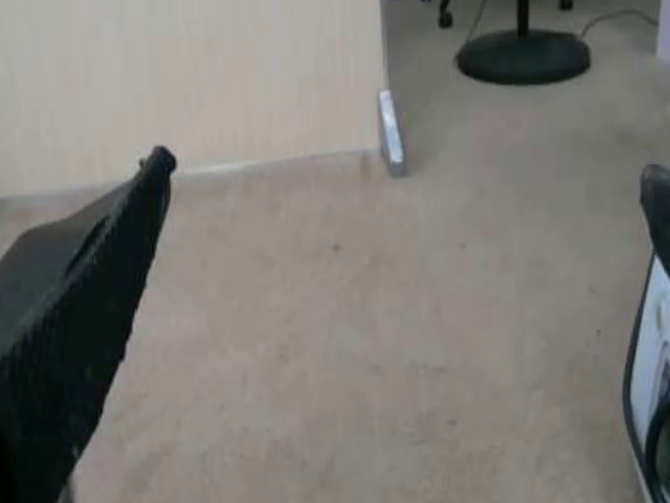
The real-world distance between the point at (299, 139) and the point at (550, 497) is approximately 0.8m.
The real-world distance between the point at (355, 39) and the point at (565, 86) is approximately 0.6m.
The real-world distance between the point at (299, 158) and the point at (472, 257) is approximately 0.5m.
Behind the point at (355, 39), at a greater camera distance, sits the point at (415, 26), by 0.9m.
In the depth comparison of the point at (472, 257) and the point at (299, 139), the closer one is the point at (472, 257).
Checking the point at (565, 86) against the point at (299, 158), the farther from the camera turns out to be the point at (565, 86).
